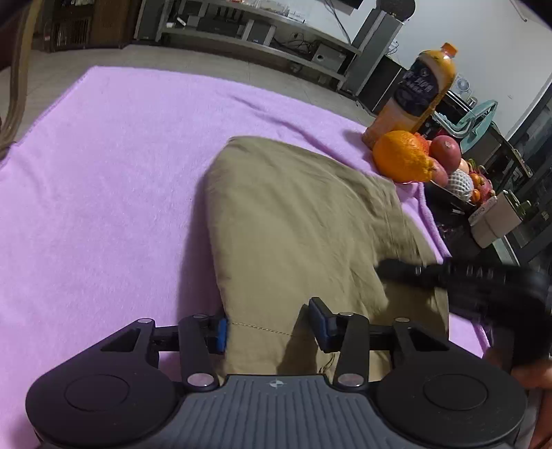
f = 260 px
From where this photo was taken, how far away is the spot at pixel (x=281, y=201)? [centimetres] 21.2 centimetres
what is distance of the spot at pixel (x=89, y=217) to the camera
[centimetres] 17.2 centimetres
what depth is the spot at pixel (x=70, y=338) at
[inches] 4.7 inches
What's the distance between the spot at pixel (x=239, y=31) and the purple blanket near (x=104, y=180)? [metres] 2.030 metres
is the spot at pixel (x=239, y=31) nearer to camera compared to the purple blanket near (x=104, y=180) nope
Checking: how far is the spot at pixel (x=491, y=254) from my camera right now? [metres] 0.496 metres
